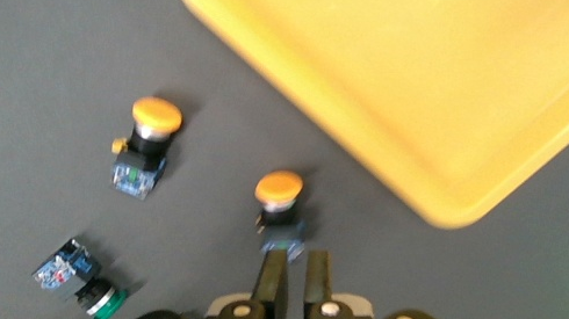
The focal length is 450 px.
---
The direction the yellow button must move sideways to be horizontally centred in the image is right.
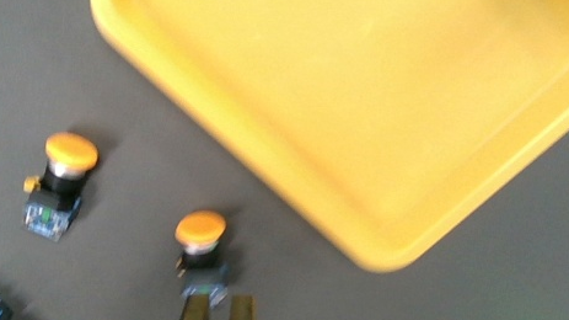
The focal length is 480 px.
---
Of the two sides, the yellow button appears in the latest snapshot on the left.
